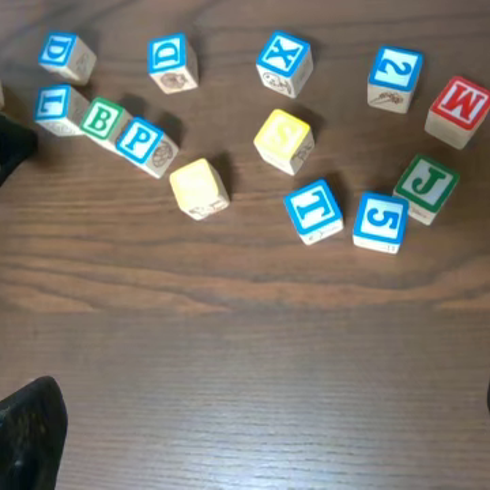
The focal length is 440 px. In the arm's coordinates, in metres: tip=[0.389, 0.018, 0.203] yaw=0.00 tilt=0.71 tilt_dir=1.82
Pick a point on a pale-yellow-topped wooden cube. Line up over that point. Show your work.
Pale-yellow-topped wooden cube: at (195, 187)
Spot straight below the gripper: (330, 374)
Gap right in the image ≈ -0.087 m
Gap up in the image ≈ 0.127 m
Image right, in the arm's axes = (cos(yaw), sin(yaw)) = (cos(0.00), sin(0.00)) = (1.000, 0.000)
Image up, in the arm's axes = (-sin(yaw), cos(yaw)) = (0.000, 1.000)
Move = gap right × image right + gap up × image up = -0.087 × (1.000, 0.000) + 0.127 × (0.000, 1.000) = (-0.087, 0.127) m
Target = tip + move = (0.389, 0.018) + (-0.087, 0.127) = (0.302, 0.145) m
Length of the move = √((-0.087)² + 0.127²) = 0.154 m
Lined up before the move (within 0.02 m)? 0.154 ≥ 0.02, so no
